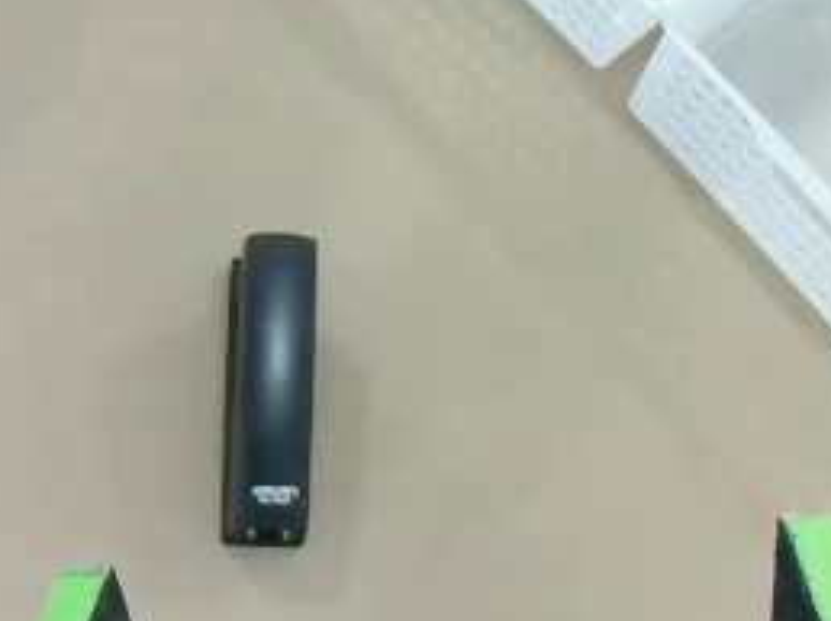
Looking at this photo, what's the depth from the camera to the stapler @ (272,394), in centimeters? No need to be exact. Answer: 42
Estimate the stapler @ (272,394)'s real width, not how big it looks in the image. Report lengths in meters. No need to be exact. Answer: 0.03
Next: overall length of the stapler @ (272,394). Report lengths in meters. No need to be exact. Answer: 0.12
